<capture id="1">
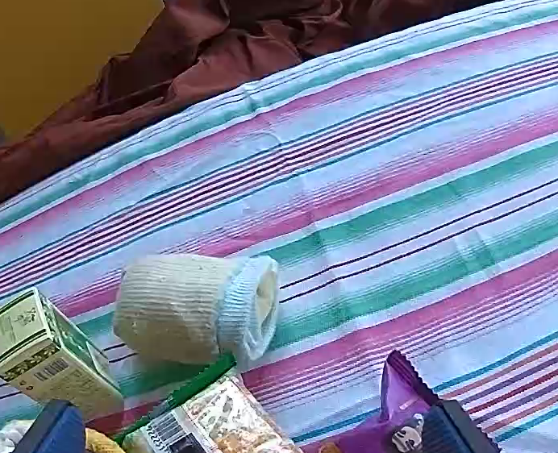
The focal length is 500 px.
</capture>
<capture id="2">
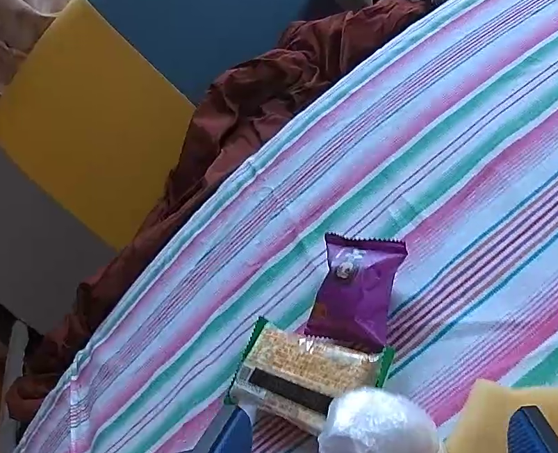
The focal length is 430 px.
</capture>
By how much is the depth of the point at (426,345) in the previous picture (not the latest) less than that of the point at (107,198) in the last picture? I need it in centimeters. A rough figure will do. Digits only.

74

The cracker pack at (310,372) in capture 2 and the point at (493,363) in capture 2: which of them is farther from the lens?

cracker pack at (310,372) in capture 2

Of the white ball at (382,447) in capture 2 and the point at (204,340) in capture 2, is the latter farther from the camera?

Yes

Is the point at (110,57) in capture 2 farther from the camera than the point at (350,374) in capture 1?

Yes

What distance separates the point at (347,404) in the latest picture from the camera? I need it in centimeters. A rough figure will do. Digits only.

13

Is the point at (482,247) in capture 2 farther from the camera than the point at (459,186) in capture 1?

No

